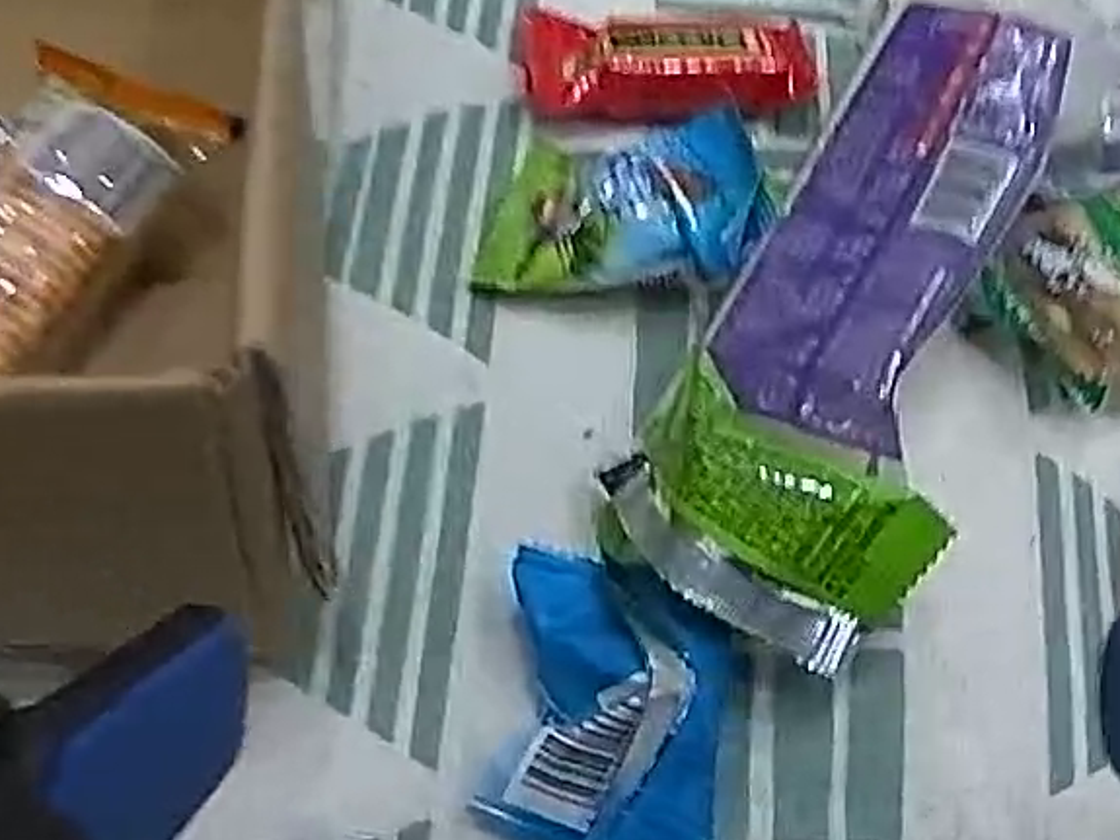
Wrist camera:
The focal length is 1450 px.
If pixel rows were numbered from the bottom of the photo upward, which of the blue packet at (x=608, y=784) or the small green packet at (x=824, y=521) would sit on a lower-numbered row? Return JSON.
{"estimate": "the blue packet"}
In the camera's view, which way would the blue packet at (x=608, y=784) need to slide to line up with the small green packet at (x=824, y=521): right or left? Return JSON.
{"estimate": "right"}
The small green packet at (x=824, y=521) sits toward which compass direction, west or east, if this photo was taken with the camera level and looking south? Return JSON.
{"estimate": "west"}
